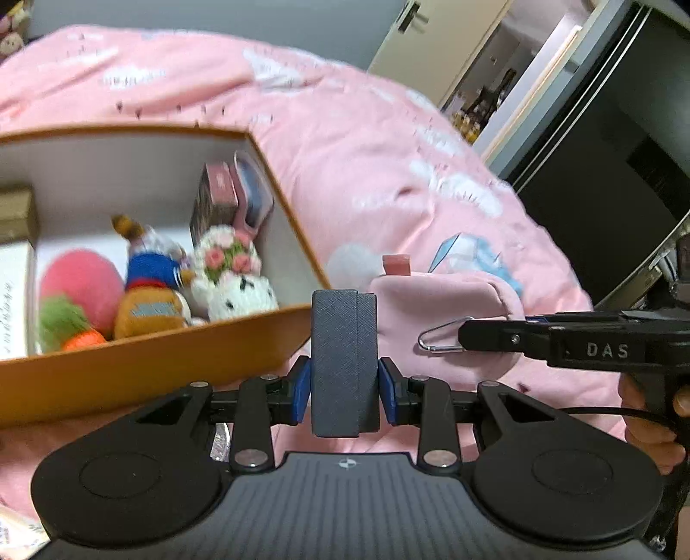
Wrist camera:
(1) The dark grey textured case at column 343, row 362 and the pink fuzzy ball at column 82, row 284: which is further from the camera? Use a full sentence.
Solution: Of the dark grey textured case at column 343, row 362 and the pink fuzzy ball at column 82, row 284, the one with the larger depth is the pink fuzzy ball.
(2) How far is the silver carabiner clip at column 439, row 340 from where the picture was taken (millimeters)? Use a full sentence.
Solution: Relative to the camera, the silver carabiner clip at column 439, row 340 sits at a depth of 197 mm.
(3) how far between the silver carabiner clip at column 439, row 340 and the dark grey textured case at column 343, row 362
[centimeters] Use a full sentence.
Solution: The silver carabiner clip at column 439, row 340 and the dark grey textured case at column 343, row 362 sit about 7.8 cm from each other.
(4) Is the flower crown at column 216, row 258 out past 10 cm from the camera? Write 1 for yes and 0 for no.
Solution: 1
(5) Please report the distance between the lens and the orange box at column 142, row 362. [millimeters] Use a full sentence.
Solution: The z-distance from the camera to the orange box at column 142, row 362 is 158 mm.
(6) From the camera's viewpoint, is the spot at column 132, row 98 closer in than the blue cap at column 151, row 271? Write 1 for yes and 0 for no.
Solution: 0
